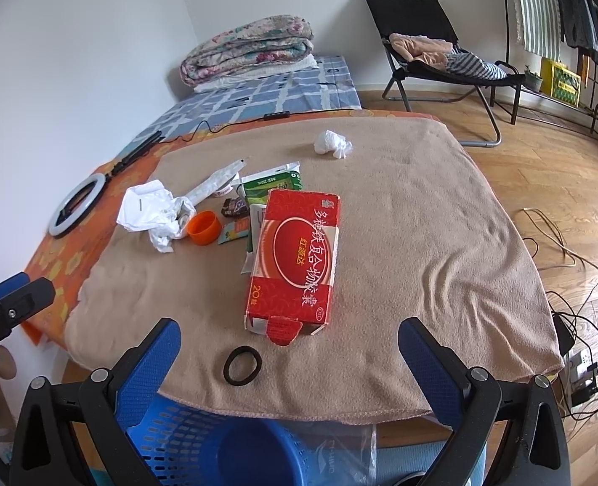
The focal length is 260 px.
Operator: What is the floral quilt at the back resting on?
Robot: The floral quilt is folded on top of the bed, over some white bedding.
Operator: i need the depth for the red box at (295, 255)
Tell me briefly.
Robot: Looks like 24.1 cm.
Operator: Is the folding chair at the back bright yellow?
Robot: No, it's black.
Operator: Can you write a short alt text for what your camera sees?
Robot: A robot gripper faces a cloth-covered surface with a medicine box and small items, with a bed and a folding chair behind.
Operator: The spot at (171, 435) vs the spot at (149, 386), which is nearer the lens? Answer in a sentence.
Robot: The spot at (149, 386) is closer.
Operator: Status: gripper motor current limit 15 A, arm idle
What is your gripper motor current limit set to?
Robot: My gripper motor current limit is 15 A.
